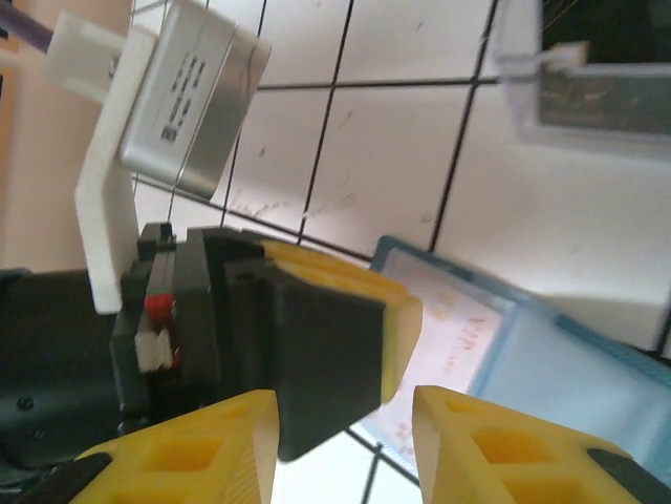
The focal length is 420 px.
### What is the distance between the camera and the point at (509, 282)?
approx. 7.3 in

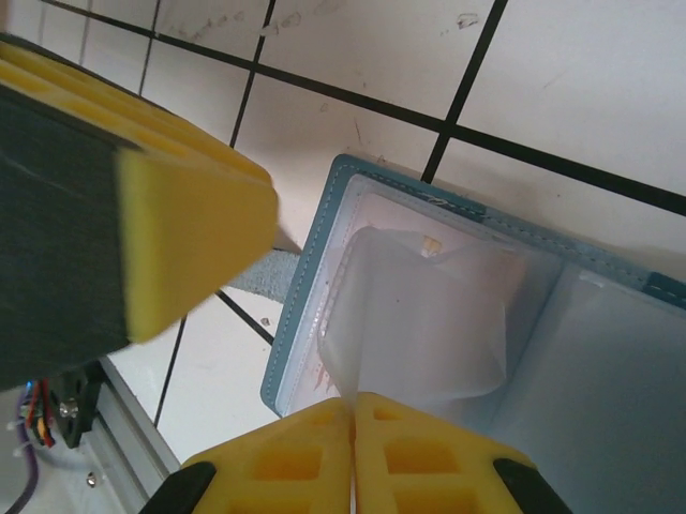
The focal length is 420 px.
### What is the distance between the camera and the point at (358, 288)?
approx. 5.5 in

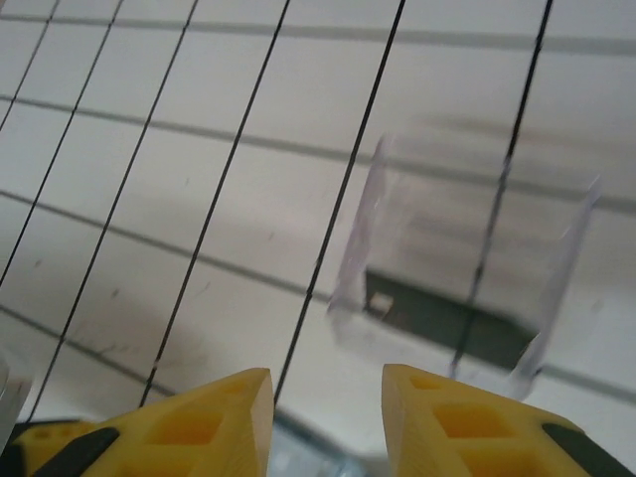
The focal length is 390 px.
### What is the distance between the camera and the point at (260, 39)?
approx. 13.0 in

